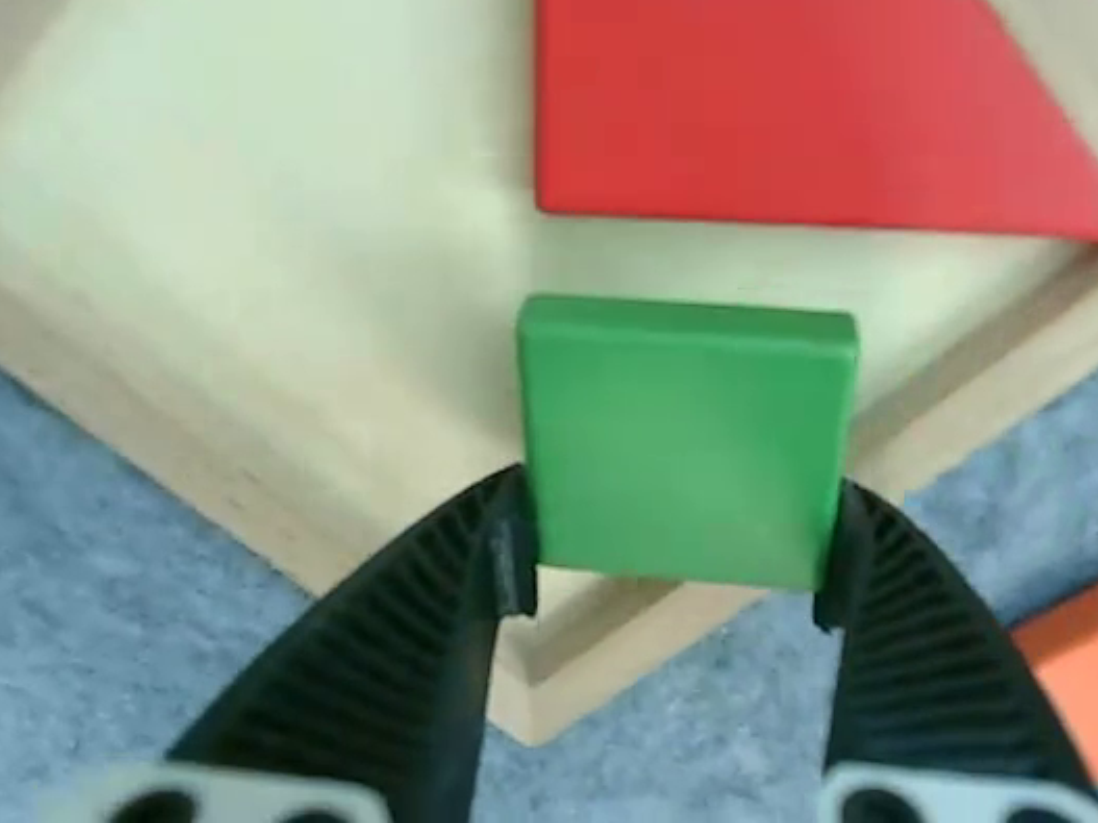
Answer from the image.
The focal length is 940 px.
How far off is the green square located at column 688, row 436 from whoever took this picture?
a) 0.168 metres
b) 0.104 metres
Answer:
b
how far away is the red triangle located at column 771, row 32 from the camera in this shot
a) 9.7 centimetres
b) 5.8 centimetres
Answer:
a
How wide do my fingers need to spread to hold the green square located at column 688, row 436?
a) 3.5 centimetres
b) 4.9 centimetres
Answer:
a
